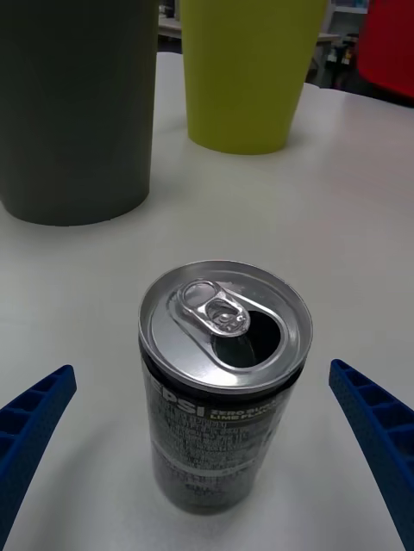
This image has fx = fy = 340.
Question: Where in the image do you see a can, and how far from the camera (in mm)? Not visible? Then just say "n/a".
Answer: (224, 379), 91 mm

Question: camera to the surface at (327, 417) distance pls
A rough figure will do. Answer in a sentence.
Answer: The estimated depth of the surface at (327, 417) from the camera is 187 mm.

Question: Give me the depth of the surface at (257, 119). A rough figure will do. Tell me briefly.
Answer: The depth of the surface at (257, 119) is 446 mm.

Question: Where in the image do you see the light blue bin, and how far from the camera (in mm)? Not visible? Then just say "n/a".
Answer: n/a

